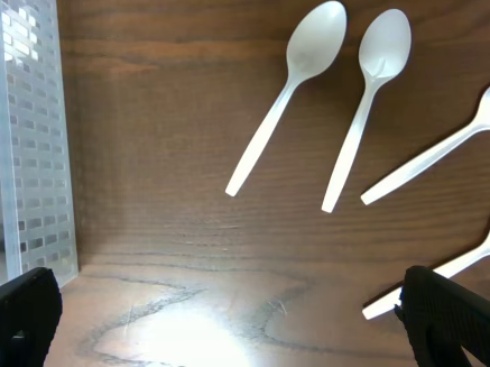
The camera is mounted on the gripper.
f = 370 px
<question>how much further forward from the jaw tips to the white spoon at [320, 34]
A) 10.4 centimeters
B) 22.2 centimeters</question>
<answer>B</answer>
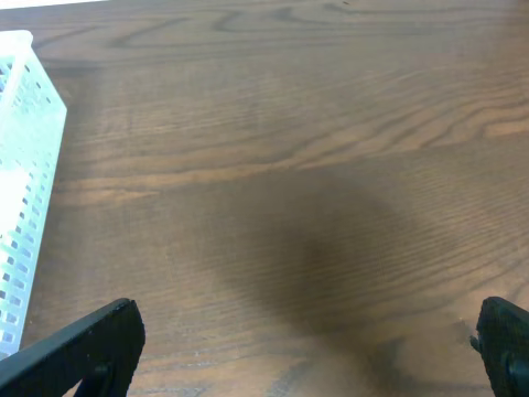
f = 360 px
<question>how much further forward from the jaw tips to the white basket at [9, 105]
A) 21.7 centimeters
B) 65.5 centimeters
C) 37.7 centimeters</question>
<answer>A</answer>
